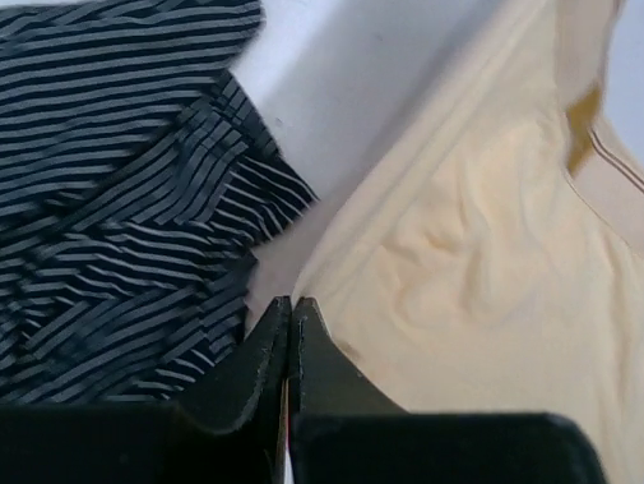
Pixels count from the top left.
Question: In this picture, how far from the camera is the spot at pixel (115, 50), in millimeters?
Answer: ~231 millimeters

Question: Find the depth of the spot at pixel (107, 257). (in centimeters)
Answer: ~23.4 centimeters

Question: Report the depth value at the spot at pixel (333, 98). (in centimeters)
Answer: ~26.7 centimeters

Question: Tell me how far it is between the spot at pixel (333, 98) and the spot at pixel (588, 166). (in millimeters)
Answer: ~159 millimeters

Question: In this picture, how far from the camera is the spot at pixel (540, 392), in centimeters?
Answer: ~28.3 centimeters

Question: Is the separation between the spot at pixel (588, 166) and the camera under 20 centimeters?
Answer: no

